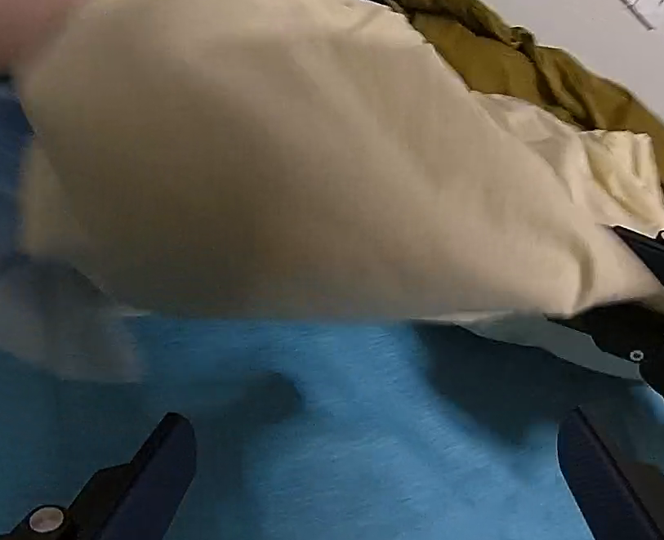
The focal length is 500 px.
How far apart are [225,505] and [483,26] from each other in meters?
0.412

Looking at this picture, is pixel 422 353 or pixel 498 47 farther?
pixel 498 47

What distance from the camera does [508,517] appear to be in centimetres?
17.0

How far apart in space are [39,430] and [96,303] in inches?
1.84

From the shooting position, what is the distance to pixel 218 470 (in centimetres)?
13.5

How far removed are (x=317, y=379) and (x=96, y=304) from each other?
0.258 ft

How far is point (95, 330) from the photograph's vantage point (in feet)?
0.469

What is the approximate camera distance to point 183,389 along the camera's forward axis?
0.147 metres

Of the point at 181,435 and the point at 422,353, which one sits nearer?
the point at 181,435

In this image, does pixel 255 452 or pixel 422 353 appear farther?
pixel 422 353

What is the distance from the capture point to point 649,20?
0.550 m

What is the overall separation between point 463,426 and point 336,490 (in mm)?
66

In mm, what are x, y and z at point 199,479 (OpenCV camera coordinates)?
(-38, 59, 131)

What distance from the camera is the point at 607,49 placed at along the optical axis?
0.589m

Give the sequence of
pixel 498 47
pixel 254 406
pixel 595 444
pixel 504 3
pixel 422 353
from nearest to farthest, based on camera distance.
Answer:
pixel 595 444, pixel 254 406, pixel 422 353, pixel 498 47, pixel 504 3

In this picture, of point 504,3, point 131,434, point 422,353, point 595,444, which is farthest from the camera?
point 504,3

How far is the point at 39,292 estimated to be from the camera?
0.140 m

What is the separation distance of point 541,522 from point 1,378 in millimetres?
202

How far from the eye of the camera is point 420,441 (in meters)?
0.175

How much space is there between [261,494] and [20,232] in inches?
4.57

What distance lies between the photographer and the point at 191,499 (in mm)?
126

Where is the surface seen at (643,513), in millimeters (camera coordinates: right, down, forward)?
(52, 42, 66)

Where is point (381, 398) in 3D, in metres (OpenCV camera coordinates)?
(0.018, 0.047, 0.179)
